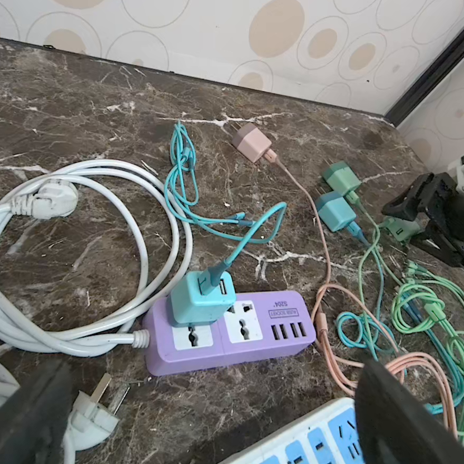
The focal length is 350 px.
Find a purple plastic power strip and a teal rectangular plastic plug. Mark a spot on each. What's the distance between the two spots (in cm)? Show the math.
Purple plastic power strip: pixel (266, 328), depth: about 32.0 cm
Teal rectangular plastic plug: pixel (203, 299), depth: about 26.0 cm
Gap across the image: about 7.1 cm
Depth gap = 32.0 - 26.0 = 6.0 cm
Total distance = sqrt(gap across the image^2 + depth gap^2) = sqrt(7.1^2 + 6.0^2) = 9.3 cm
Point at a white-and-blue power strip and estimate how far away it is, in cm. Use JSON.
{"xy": [308, 460], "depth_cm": 26.7}
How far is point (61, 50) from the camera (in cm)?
52.6
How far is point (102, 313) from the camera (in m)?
0.300
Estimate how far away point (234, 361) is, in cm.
31.0
